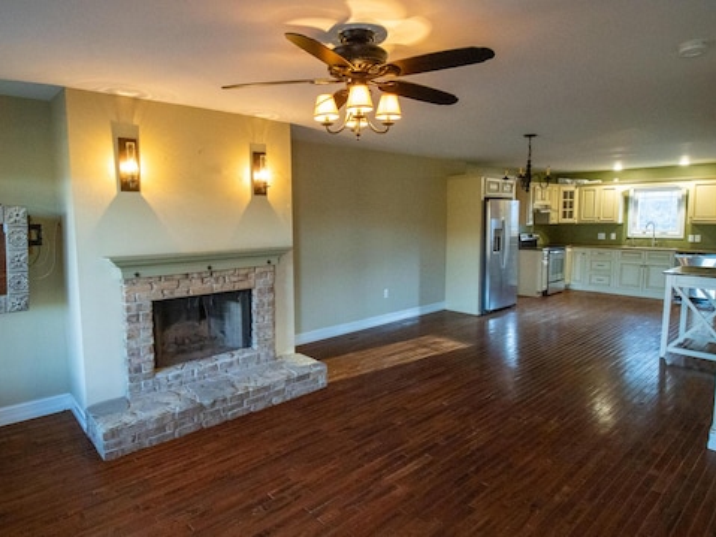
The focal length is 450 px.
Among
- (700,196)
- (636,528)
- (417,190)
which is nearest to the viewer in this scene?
(636,528)

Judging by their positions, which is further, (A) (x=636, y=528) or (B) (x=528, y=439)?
(B) (x=528, y=439)

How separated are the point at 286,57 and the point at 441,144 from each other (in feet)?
11.1

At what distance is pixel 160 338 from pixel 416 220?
4114mm

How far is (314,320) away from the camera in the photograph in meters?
5.47

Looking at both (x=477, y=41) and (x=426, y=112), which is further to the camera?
(x=426, y=112)

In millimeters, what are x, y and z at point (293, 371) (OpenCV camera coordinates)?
(-565, 896, 3868)

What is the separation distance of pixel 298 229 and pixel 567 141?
3335 mm

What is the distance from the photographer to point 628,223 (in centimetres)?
912

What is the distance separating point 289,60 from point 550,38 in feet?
4.51

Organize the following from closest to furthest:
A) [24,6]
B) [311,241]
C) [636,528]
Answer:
1. [24,6]
2. [636,528]
3. [311,241]

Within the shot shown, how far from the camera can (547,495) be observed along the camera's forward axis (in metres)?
2.52

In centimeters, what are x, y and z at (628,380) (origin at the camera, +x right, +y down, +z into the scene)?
(250, 104, 430)

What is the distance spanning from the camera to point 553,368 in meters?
4.59

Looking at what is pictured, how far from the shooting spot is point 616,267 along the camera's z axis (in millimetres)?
8765

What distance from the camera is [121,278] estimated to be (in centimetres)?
323

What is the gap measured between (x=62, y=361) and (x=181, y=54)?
261 centimetres

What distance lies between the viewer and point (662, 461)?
2917 mm

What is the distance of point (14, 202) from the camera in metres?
3.17

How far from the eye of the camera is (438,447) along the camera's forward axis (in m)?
3.02

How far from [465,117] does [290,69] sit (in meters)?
1.93

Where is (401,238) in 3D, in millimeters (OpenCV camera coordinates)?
(607, -427, 6444)

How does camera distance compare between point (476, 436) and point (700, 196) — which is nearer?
point (476, 436)
